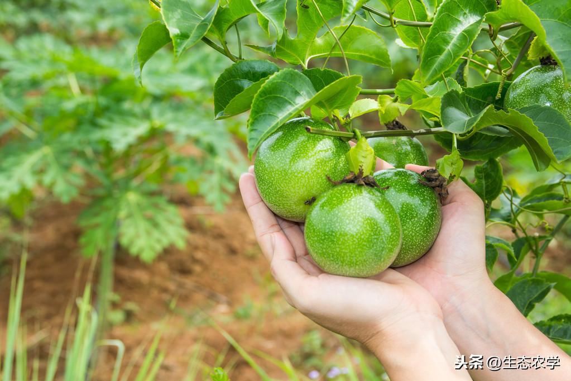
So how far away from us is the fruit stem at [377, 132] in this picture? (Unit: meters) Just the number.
0.537
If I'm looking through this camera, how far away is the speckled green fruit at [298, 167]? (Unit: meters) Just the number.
0.542
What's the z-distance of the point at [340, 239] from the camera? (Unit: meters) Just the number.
0.528
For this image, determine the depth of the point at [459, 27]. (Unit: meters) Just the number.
0.474
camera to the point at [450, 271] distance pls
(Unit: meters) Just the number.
0.603
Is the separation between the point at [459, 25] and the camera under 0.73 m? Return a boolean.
true
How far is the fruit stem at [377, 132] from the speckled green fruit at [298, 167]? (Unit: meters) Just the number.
0.056
